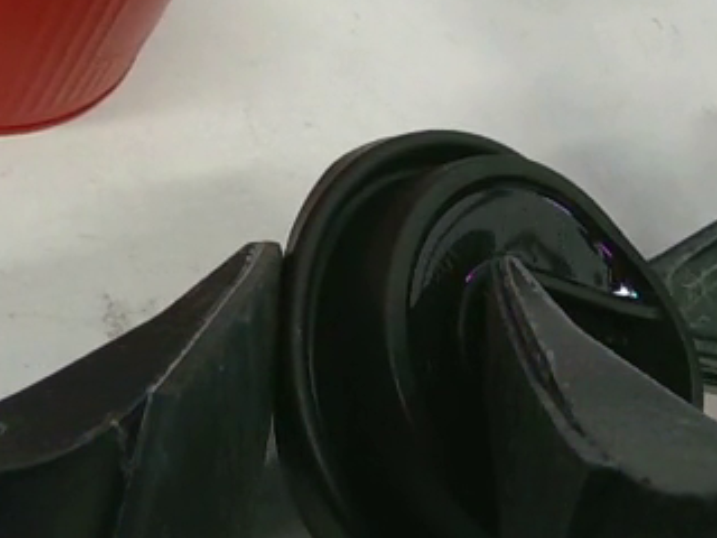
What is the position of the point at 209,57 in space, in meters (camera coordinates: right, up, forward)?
(-0.044, 0.063, 0.259)

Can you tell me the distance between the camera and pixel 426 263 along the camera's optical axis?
14.1 cm

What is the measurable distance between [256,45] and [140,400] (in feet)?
0.664

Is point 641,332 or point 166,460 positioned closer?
point 166,460

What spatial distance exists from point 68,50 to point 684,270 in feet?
0.483

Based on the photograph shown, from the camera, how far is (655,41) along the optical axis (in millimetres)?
413

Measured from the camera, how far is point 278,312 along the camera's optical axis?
13.7 cm

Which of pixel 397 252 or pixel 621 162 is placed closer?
pixel 397 252

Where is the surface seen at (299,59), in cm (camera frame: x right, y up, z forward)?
(-1.9, 6.7, 27.8)

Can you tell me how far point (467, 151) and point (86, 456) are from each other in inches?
4.31

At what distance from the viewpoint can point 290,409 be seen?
13.2 centimetres

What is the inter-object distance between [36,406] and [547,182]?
10.6 centimetres

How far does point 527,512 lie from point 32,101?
7.00 inches

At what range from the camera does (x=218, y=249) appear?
0.776 ft

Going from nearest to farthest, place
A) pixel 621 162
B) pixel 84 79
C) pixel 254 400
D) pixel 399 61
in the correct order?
pixel 254 400, pixel 84 79, pixel 399 61, pixel 621 162

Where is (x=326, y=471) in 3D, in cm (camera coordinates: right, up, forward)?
(-0.4, -2.9, 13.1)

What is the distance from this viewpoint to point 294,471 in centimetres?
13.3

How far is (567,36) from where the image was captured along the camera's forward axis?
1.215ft

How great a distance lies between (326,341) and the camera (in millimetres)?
138

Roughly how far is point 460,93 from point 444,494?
0.688ft

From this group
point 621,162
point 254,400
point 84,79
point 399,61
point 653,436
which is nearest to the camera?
point 653,436

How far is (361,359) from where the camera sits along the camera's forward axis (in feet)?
0.441

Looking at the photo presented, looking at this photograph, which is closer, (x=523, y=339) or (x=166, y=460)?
(x=166, y=460)
